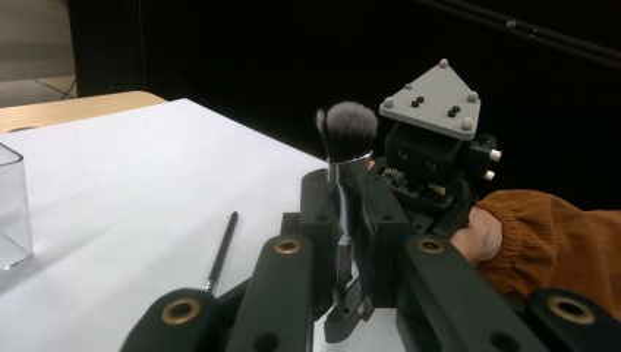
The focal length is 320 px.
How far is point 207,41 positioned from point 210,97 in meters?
0.201

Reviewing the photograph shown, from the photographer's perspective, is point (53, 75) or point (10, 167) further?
point (53, 75)

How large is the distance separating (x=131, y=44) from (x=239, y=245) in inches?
49.83

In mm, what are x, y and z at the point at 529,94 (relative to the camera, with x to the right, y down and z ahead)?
(561, -209, 809)

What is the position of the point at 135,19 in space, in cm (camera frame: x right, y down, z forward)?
(-66.6, -59.3, 119.5)

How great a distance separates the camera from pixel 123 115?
0.472 m

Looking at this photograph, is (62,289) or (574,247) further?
(574,247)

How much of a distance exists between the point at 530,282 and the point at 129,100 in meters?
0.631

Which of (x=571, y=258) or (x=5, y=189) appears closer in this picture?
(x=5, y=189)

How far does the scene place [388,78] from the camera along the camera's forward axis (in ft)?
3.011

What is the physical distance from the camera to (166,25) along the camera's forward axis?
1208 mm

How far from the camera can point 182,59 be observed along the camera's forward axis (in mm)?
1232

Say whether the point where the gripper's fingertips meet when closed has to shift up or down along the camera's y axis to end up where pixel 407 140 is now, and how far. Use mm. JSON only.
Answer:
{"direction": "up", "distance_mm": 29}

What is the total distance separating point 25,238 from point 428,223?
278 millimetres

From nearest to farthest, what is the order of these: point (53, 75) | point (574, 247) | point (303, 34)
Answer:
point (574, 247), point (303, 34), point (53, 75)

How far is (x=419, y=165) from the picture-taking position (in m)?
0.197

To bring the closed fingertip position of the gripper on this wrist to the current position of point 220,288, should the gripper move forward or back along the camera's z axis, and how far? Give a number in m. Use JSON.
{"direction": "forward", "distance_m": 0.154}

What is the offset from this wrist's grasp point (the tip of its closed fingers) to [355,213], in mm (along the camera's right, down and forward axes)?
(3, 3, -23)

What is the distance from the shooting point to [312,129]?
3.534ft

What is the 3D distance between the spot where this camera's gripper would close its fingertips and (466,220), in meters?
0.133

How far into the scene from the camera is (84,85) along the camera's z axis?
1196 millimetres

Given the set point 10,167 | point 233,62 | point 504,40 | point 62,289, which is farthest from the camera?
point 233,62

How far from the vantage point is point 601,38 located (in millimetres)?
737

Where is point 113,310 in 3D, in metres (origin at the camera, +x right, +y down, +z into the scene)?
(-0.140, 0.095, 0.223)

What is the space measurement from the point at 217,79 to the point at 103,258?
1042mm

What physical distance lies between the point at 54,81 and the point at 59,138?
67.04 inches

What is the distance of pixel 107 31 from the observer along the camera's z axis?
114.9 cm
